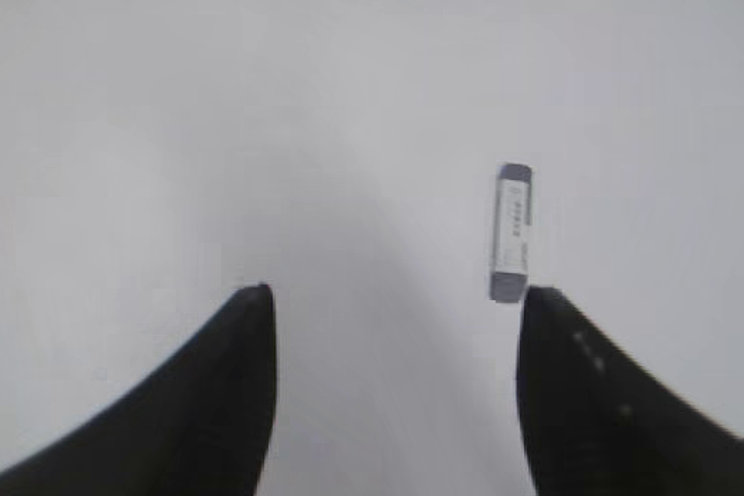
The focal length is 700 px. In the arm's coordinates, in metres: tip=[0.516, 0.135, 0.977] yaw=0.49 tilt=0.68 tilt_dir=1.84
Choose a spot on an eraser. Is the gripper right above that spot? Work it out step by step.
Eraser: pixel (510, 233)
Going straight down, the gripper lands at: (312, 349)
Offset right in the picture: about 0.087 m
Offset up in the picture: about 0.051 m
Picture right, in the arm's axes = (cos(yaw), sin(yaw)) = (cos(0.49), sin(0.49)) = (0.882, 0.471)
Picture up, in the arm's axes = (-sin(yaw), cos(yaw)) = (-0.471, 0.882)
Move = offset right * picture right + offset up * picture up = 0.087 * (0.882, 0.471) + 0.051 * (-0.471, 0.882) = (0.053, 0.086) m
Target = tip + move = (0.516, 0.135) + (0.053, 0.086) = (0.569, 0.221) m
Distance to move = sqrt(0.053^2 + 0.086^2) = 0.101 m
Lined up (within 0.02 m)? 0.101 >= 0.02, so no
